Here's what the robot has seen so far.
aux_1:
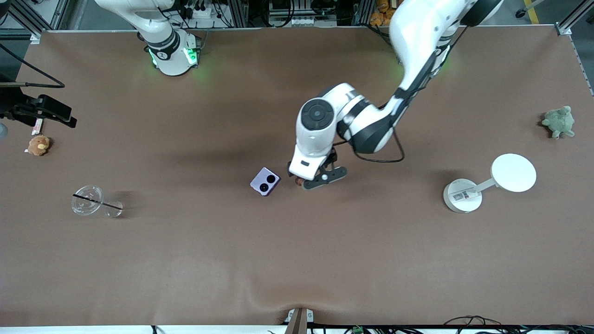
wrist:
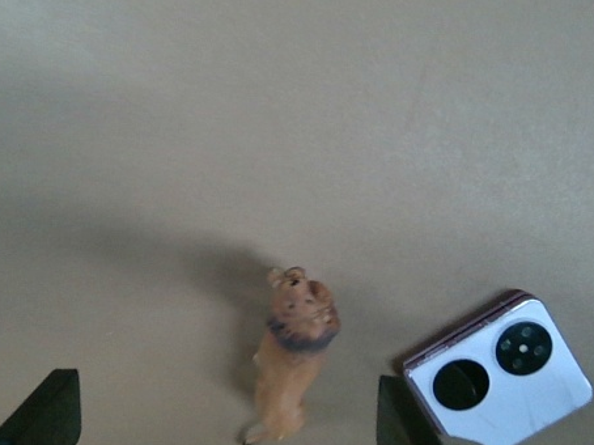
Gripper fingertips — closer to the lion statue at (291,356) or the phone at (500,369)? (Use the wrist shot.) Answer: lion statue
